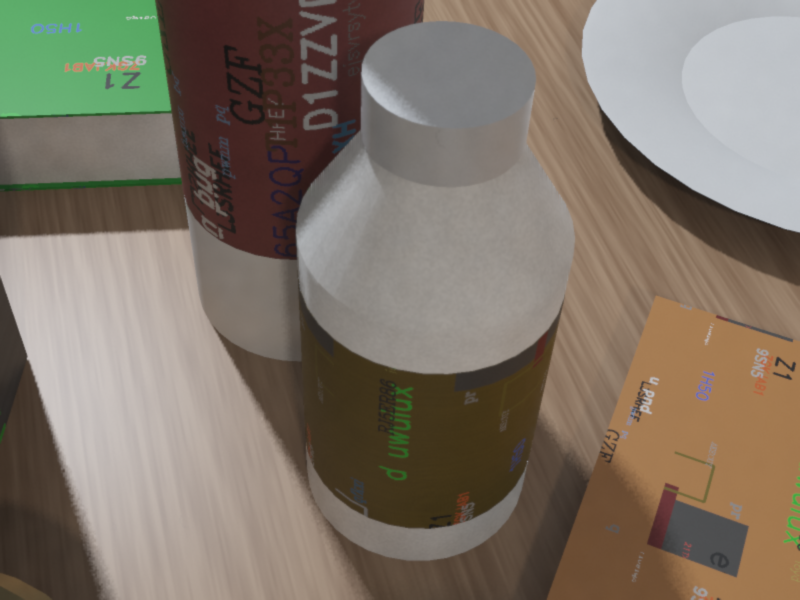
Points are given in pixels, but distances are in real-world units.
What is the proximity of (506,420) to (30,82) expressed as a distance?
0.620 ft

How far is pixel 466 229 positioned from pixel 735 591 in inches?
4.37

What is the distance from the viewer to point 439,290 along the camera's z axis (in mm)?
199

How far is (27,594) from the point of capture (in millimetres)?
219

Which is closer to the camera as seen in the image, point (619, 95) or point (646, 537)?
point (646, 537)

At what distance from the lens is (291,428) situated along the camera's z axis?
288 millimetres

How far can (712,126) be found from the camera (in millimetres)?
369

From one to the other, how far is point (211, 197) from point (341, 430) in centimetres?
6.9

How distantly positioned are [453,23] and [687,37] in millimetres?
224

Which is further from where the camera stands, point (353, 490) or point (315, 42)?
point (353, 490)

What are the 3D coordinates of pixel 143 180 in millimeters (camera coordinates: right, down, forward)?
(-80, -37, 346)

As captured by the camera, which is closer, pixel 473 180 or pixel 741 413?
pixel 473 180

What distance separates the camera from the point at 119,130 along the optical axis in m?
0.331

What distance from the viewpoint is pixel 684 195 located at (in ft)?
1.156

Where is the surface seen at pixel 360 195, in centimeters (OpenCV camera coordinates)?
(-0.7, -1.9, 20.0)

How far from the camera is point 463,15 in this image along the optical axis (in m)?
0.413

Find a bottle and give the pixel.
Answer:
(430, 296)

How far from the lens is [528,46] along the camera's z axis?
40.2 cm
